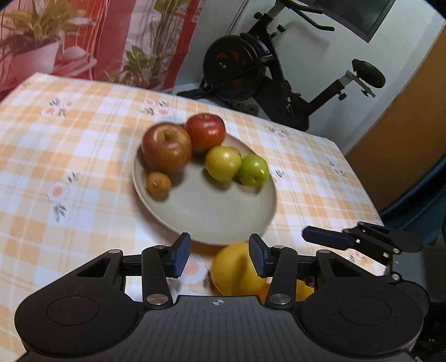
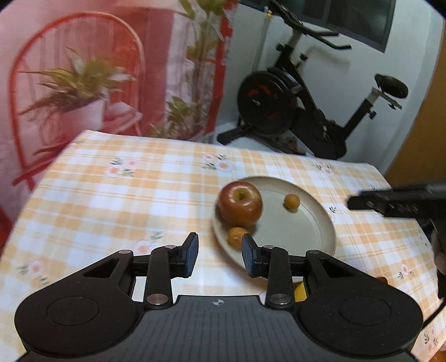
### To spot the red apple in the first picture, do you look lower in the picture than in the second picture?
No

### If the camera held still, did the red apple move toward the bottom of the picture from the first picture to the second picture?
Yes

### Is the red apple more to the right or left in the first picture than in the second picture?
Left

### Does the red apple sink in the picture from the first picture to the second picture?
Yes

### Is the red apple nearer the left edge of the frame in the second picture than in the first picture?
No

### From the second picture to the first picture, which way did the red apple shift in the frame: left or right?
Left

